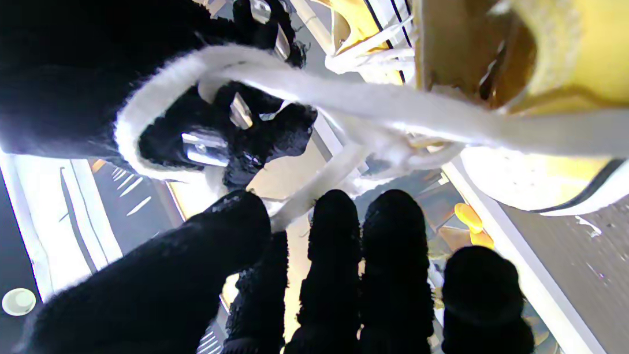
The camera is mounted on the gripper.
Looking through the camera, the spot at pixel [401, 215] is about 0.09 m away.
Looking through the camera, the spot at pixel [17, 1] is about 0.10 m away.
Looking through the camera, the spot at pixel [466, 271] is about 0.08 m away.
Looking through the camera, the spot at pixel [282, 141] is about 0.13 m away.
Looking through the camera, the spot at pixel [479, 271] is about 0.08 m away.
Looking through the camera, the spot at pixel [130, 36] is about 0.12 m away.
